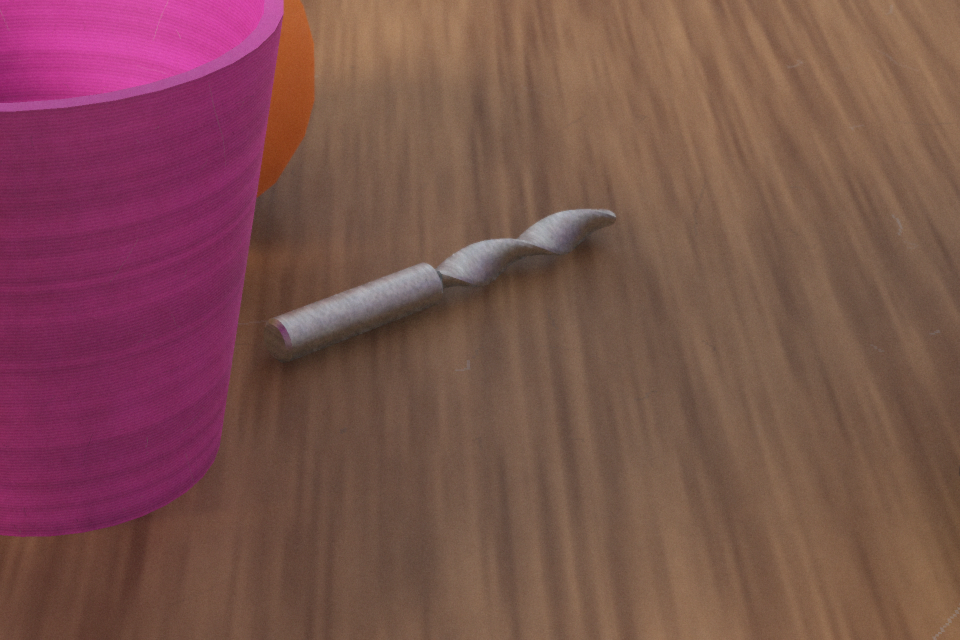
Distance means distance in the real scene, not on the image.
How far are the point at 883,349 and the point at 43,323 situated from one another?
0.541 ft

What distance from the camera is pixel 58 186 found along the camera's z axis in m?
0.30

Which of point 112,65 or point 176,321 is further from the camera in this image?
point 112,65

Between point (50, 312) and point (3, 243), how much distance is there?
0.01m

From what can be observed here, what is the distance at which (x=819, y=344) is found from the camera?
0.40m

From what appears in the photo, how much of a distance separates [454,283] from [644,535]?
8.2 centimetres

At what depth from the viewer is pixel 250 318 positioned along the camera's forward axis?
40.6 centimetres

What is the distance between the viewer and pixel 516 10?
551mm

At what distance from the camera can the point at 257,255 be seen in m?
0.43

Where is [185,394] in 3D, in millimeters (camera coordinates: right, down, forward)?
(-47, 12, 340)

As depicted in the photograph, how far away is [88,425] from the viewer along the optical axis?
0.33 m

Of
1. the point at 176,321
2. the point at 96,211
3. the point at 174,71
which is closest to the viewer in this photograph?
the point at 96,211

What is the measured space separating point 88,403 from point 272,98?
0.329ft

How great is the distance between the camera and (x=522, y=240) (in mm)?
421

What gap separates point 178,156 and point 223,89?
0.01 m

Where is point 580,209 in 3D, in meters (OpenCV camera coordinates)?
(0.020, -0.022, 0.432)

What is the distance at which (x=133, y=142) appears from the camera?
0.995 ft

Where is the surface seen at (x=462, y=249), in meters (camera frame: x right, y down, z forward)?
(-0.003, -0.014, 0.417)

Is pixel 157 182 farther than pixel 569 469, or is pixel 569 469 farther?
pixel 569 469

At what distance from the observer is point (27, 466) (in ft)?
1.09

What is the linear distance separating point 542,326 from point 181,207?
10.8cm

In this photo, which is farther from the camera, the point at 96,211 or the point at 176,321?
the point at 176,321

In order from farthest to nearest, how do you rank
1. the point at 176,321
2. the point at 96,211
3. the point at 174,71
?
the point at 174,71, the point at 176,321, the point at 96,211
